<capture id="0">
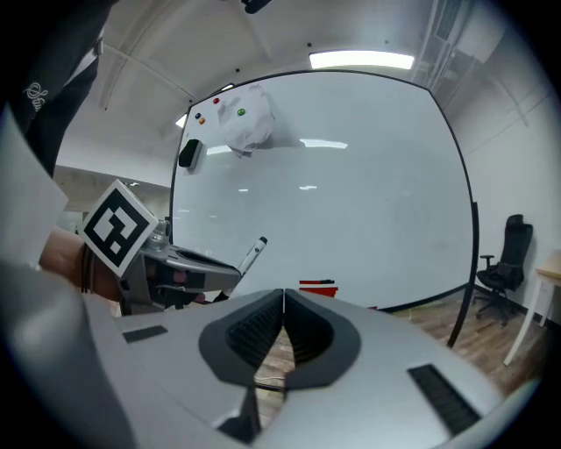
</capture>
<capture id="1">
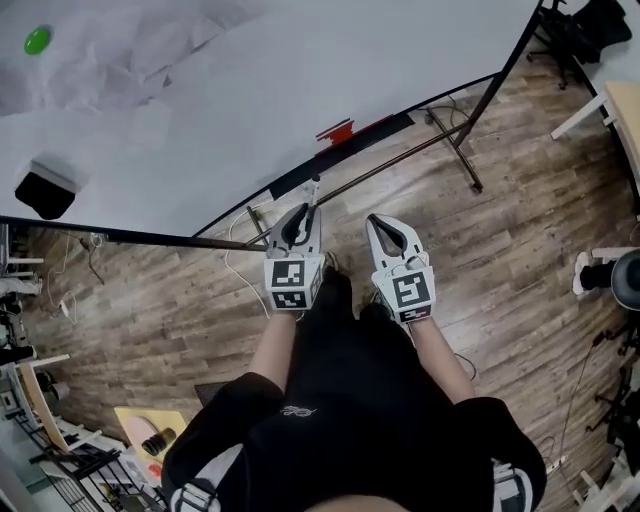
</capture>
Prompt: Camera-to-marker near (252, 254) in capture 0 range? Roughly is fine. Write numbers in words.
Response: twenty centimetres

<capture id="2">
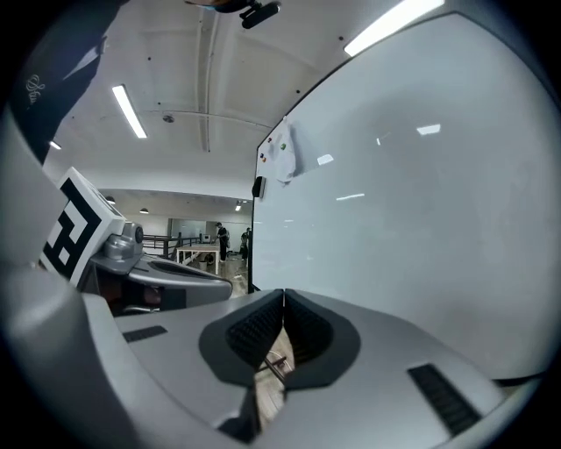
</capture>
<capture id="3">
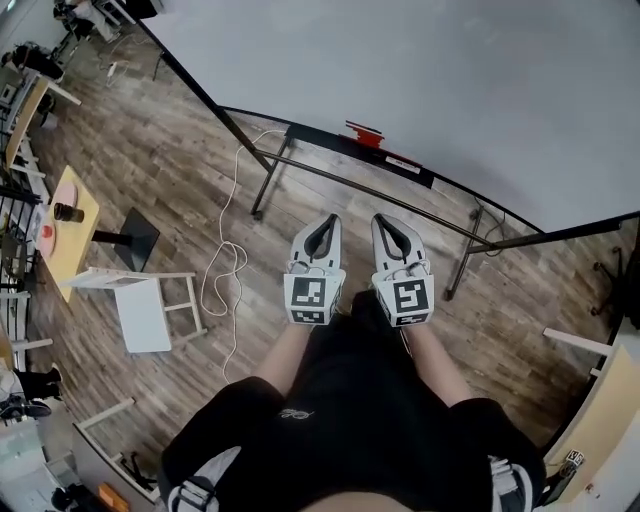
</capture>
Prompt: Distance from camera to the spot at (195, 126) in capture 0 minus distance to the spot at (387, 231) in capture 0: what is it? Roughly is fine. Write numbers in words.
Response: fourteen centimetres

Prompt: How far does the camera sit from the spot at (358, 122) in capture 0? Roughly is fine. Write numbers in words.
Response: thirty-two centimetres

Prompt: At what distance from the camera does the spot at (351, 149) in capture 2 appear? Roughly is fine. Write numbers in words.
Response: twenty-nine centimetres

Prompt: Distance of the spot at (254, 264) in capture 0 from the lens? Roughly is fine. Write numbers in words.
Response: thirty-seven centimetres

